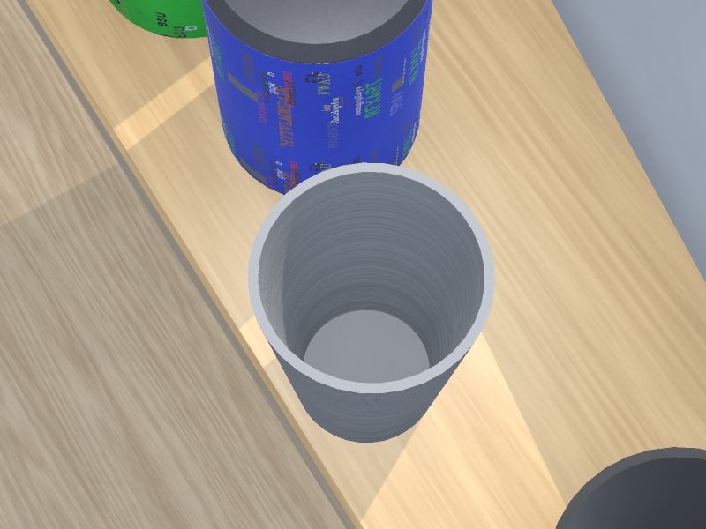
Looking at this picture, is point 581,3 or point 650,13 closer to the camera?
point 650,13

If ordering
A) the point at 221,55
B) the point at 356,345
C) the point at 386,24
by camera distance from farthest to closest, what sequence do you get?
the point at 356,345 → the point at 221,55 → the point at 386,24

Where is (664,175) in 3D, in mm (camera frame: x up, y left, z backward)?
(32, -112, -527)

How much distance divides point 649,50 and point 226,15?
149mm

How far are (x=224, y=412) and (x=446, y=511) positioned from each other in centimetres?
100.7

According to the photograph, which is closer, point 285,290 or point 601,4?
point 285,290

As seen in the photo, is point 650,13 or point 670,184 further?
point 670,184

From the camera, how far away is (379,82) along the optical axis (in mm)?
463

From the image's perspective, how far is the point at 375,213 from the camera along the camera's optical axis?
460 millimetres

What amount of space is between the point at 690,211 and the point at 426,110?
0.105 m

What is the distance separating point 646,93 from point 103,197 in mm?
1123

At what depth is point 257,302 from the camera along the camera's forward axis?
42.2 cm

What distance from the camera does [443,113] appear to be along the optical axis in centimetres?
55.3

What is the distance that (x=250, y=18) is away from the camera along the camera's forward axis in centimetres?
44.1

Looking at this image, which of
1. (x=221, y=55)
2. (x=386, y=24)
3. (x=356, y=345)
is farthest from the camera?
(x=356, y=345)

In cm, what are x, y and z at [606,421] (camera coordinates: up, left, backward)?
(-5.4, -8.8, -51.0)

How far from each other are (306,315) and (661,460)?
133 mm

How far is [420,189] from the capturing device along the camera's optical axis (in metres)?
0.440

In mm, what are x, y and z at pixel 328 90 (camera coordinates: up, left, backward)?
(54, 8, -456)

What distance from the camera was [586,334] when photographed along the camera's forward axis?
0.521 m

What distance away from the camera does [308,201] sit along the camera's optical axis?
0.441m

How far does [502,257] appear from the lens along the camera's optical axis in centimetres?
53.2

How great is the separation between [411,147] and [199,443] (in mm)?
973
